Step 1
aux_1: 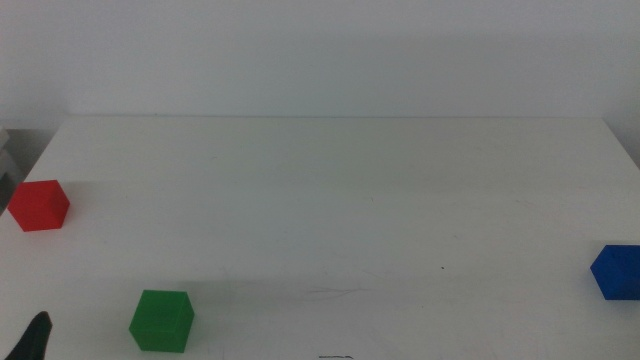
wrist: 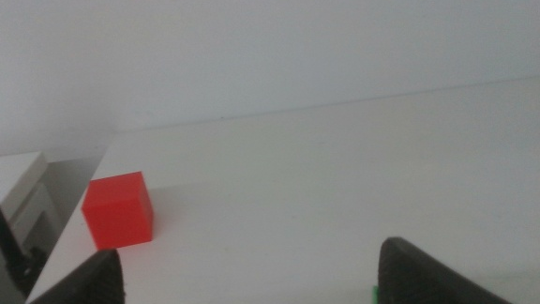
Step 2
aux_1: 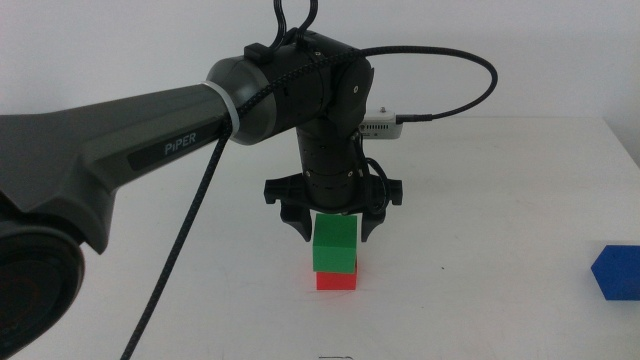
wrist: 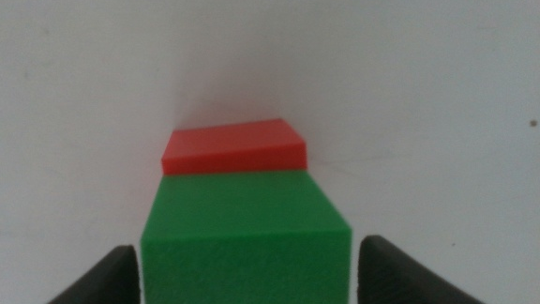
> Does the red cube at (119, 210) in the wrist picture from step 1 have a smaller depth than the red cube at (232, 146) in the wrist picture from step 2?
nope
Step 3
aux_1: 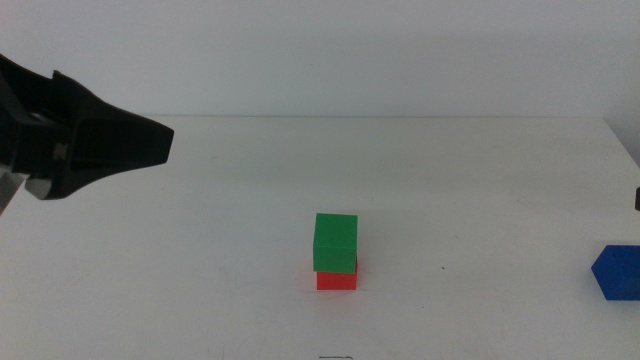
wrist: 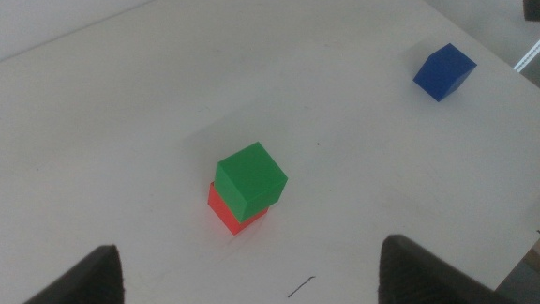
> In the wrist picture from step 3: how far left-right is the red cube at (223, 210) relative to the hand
0.9 inches to the left
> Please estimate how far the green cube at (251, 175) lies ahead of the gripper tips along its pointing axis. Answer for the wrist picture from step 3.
11.2 inches
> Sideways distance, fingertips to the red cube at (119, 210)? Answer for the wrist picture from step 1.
4.6 inches to the left
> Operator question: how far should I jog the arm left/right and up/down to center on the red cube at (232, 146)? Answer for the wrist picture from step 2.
0.3 inches to the left, then 0.8 inches up
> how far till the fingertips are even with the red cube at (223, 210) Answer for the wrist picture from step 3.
13.0 inches
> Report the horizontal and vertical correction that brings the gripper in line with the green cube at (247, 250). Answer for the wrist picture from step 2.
0.1 inches to the left, then 0.8 inches up
